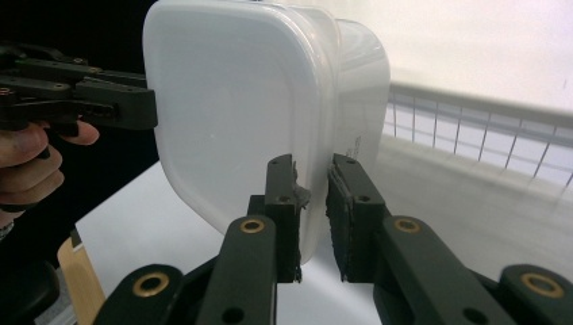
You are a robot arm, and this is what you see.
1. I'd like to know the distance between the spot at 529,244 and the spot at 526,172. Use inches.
3.9 in
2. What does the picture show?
Two dark grippers, one with a hand beside it, are at a whitish plastic container above a white surface, with a wire grid in the background.
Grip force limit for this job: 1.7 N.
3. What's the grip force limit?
1.7 N
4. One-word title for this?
Gripping
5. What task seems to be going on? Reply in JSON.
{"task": "handling a white plastic container with two grippers"}
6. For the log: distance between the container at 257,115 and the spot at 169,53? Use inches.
2.8 in
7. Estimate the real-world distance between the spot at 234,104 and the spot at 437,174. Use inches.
10.8 in
